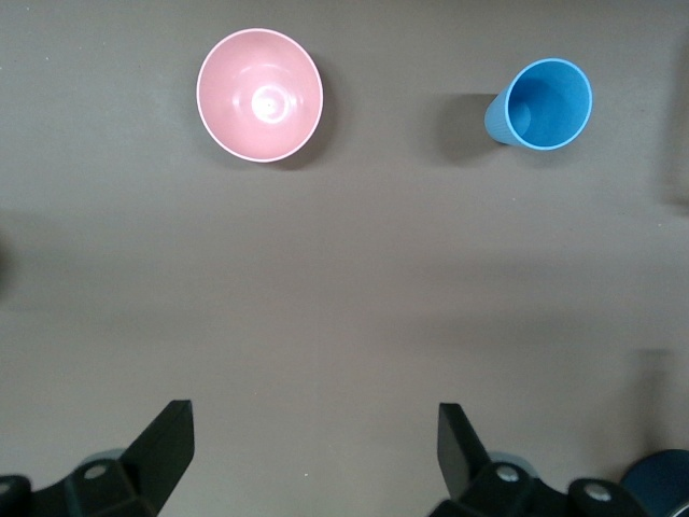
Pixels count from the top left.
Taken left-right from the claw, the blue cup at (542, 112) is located twenty-four centimetres to the right.
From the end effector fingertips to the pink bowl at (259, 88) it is forty-two centimetres.
